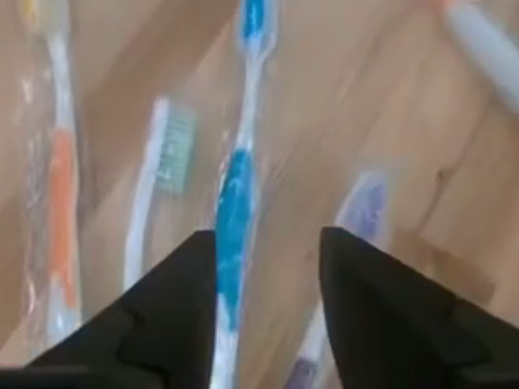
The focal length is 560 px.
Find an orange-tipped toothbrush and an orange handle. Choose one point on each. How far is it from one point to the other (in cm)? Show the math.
Orange-tipped toothbrush: at (47, 18), depth ≈ 21.0 cm
Orange handle: at (63, 165), depth ≈ 19.9 cm
Offset across the image ≈ 5.6 cm
Depth offset = 21.0 − 19.9 = 1.1 cm
Straight-line distance = √(offset across the image² + depth offset²) = √(5.6² + 1.1²) = 5.7 cm
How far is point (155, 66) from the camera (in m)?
0.21
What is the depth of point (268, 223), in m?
0.20
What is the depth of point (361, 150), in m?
0.20
